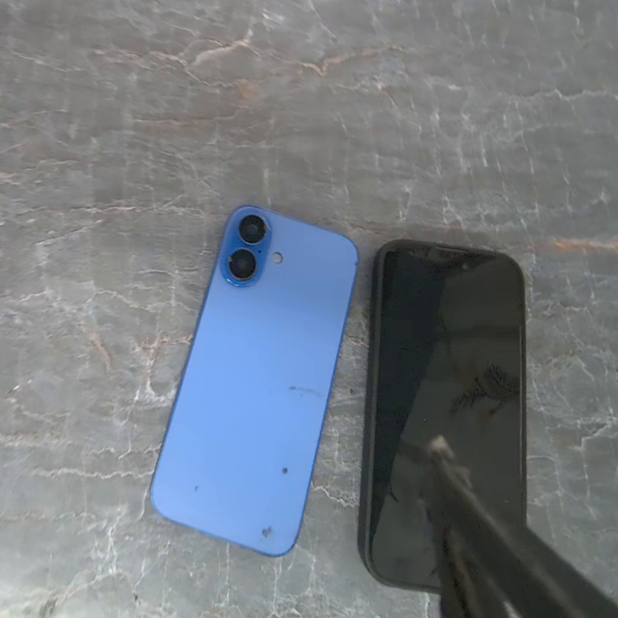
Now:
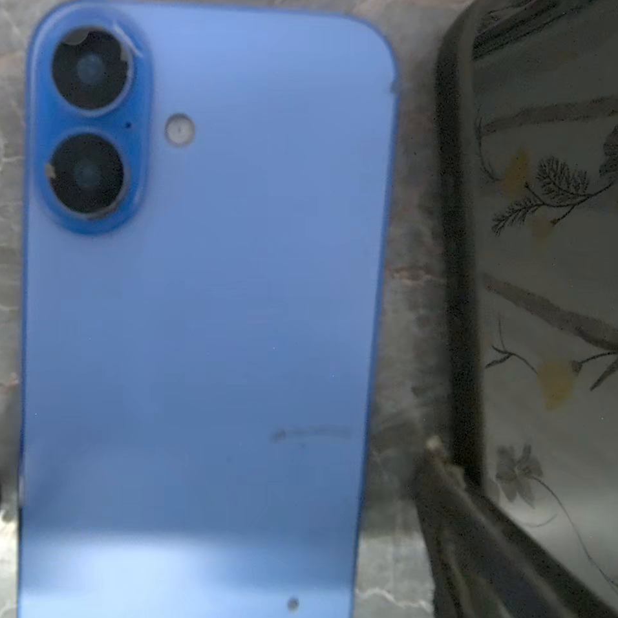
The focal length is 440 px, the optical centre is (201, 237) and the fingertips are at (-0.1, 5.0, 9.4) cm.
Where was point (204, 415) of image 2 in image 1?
[264, 370]
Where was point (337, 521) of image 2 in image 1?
[309, 434]
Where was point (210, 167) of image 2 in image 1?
[286, 273]
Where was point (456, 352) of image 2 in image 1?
[369, 376]
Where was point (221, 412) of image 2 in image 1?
[271, 370]
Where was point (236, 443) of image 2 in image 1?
[274, 386]
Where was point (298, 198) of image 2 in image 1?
[316, 293]
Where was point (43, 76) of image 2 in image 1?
[234, 226]
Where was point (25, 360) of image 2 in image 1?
[200, 328]
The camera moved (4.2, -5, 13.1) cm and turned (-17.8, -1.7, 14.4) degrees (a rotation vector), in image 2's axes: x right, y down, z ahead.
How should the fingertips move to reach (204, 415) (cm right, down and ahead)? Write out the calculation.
Same point in image 1: (264, 370)
Lens distortion: small
With the camera's turn undone = (264, 370) rotated by (17.8, 1.7, -14.4) degrees = (288, 211)
Parallax in y = 211 - 415 = -204 px
Pixels from centre = 211 - 237 = -26 px
Depth = (focal length * move down - pixels from centre * move ahead) / parallax = (440 * (-5) - (-26) * 13.1) / (-204) = (-2200 - (-340.6)) / (-204) = -1859.4 / (-204) = 9.1 cm
Right of the camera ≈ 0.1 cm
Down from the camera ≈ 3.5 cm
From the fingertips = (right, down, depth) - fingertips = (0.1, 3.5, 9.1) - (-0.1, 5.0, 9.4) = (0.2, -1.5, -0.3) cm
Would the fingertips close on that exact spot? maybe
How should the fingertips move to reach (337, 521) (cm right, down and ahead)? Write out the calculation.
Same point in image 1: (309, 434)
Lens distortion: small
With the camera's turn undone = (309, 434) rotated by (17.8, 1.7, -14.4) degrees = (341, 257)
Parallax in y = 257 - 521 = -264 px
Pixels from centre = 257 - 237 = 20 px
Depth = (focal length * move down - pixels from centre * move ahead) / parallax = (440 * (-5) - 20 * 13.1) / (-264) = (-2200 - 262) / (-264) = -2462 / (-264) = 9.3 cm
Right of the camera ≈ 2.9 cm
Down from the camera ≈ 5.7 cm
From the fingertips = (right, down, depth) - fingertips = (2.9, 5.7, 9.3) - (-0.1, 5.0, 9.4) = (3.0, 0.7, -0.1) cm
Would the fingertips close on that exact spot? maybe
